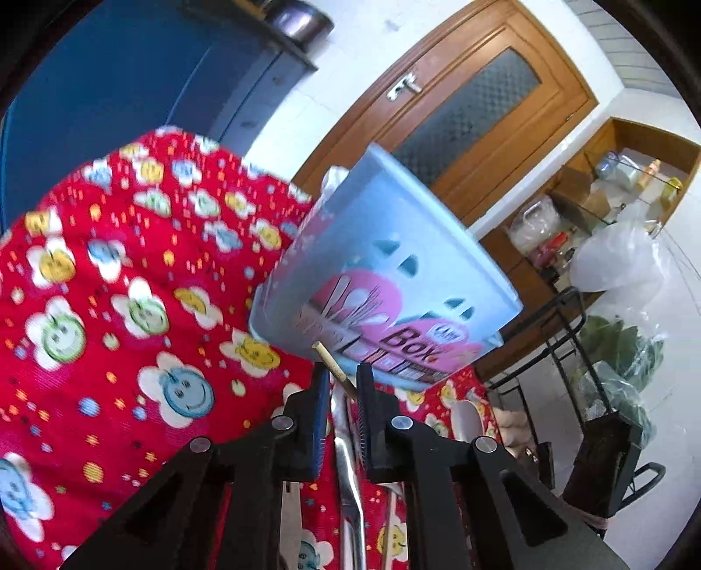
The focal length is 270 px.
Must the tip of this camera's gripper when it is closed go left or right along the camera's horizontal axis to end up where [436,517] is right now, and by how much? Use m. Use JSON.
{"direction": "right", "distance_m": 0.020}

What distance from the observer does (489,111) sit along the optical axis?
0.953 m

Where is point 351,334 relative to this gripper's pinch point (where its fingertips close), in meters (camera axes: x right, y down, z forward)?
(0.004, -0.013, 0.044)

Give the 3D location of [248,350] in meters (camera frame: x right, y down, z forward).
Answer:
(-0.061, 0.031, 0.162)

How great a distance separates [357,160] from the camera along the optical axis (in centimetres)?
120.5

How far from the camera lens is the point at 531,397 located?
0.570 m

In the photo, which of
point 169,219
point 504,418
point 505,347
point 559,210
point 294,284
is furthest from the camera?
point 559,210

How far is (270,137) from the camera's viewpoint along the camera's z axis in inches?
45.26

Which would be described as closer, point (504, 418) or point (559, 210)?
point (504, 418)

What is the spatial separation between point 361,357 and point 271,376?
0.069 metres

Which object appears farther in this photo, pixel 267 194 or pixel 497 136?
pixel 497 136

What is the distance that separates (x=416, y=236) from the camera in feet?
0.428

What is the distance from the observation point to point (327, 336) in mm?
176

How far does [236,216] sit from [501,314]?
0.839 ft

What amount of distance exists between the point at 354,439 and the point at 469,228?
4.703ft

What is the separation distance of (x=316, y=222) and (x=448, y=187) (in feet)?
4.300

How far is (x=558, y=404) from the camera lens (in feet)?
1.651

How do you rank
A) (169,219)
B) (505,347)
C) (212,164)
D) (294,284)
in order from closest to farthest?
(294,284)
(169,219)
(212,164)
(505,347)

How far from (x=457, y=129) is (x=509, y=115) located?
0.319 metres

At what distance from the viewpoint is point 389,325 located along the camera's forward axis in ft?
0.553

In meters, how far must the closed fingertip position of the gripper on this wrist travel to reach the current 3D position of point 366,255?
0.060

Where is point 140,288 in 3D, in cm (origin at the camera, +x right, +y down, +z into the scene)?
(-12.6, -0.7, 13.2)

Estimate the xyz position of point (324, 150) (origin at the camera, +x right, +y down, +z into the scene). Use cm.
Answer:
(-10.0, -73.4, 118.1)

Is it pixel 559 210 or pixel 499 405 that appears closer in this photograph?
pixel 499 405

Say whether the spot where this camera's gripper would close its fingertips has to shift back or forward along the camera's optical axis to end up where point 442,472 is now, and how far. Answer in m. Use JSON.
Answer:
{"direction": "back", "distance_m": 0.075}

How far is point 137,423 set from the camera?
0.087 m

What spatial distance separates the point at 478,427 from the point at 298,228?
313mm
